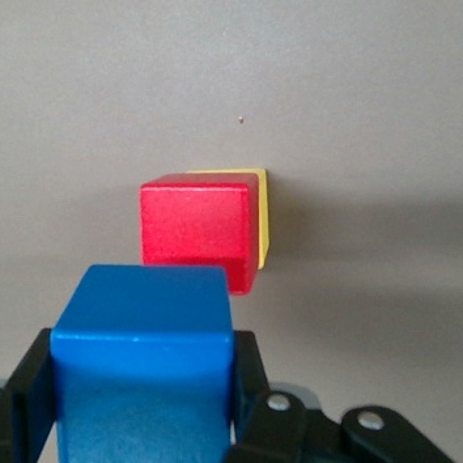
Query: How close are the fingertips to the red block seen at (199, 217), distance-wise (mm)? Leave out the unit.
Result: 71
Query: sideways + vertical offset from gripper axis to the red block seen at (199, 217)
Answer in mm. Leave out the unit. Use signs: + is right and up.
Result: (18, 34)
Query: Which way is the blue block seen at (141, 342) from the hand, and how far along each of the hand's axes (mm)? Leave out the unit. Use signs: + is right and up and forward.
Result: (-1, 17, -23)
